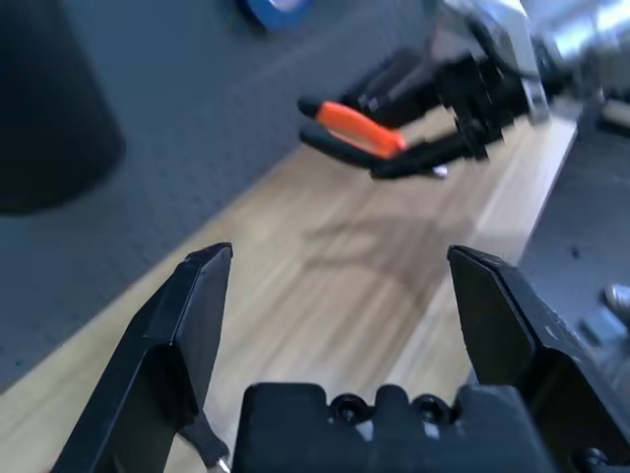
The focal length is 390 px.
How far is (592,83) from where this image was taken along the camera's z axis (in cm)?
24.2

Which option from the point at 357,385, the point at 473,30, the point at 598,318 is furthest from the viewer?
the point at 598,318

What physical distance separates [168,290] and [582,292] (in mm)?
1261

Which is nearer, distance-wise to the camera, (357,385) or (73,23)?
(73,23)

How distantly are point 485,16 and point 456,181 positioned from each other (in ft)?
0.90

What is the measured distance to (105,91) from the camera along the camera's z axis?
10.07 inches

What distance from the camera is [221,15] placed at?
1.005 feet

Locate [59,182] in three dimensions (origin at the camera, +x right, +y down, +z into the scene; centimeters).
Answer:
(-9.6, -2.0, 14.6)

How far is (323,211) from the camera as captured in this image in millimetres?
425

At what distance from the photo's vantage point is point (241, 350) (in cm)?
32.0

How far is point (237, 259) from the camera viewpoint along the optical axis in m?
0.38

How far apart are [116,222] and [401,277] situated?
25.5 cm

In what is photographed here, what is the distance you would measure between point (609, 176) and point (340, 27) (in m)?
1.40

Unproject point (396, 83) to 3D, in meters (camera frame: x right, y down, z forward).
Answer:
(0.120, -0.220, 0.559)

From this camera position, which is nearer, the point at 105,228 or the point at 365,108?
the point at 105,228

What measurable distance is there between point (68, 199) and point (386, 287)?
10.82 inches

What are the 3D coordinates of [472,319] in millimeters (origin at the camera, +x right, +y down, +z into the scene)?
(45, 24, 108)

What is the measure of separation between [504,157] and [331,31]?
27.1 centimetres

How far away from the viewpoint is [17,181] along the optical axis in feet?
0.46

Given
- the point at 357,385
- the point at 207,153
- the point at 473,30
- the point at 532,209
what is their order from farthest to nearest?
the point at 532,209 > the point at 207,153 > the point at 357,385 > the point at 473,30

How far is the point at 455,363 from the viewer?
315 mm

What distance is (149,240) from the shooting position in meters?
0.35

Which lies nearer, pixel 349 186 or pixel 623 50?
pixel 623 50
